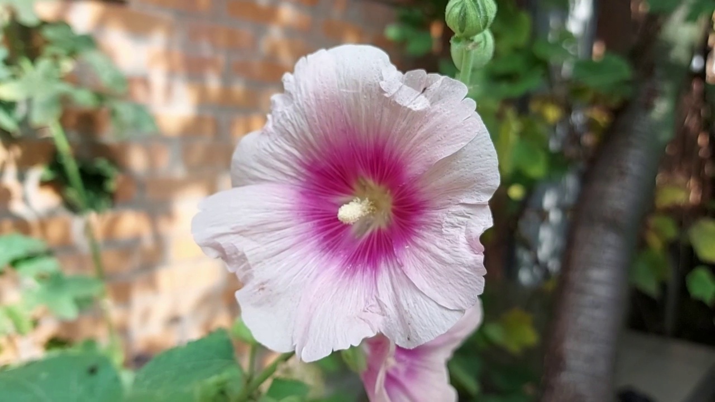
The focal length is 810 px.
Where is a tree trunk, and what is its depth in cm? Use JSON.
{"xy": [613, 224], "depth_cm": 110.5}
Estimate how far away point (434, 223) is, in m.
0.536
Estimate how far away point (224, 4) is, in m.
1.277
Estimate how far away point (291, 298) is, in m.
0.551
